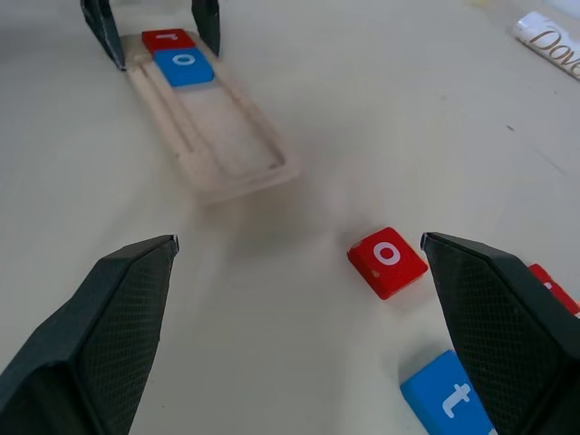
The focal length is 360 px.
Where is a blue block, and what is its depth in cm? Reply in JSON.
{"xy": [186, 67], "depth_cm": 23.1}
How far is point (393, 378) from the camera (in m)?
0.153
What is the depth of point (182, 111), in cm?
21.4
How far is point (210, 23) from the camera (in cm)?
24.8
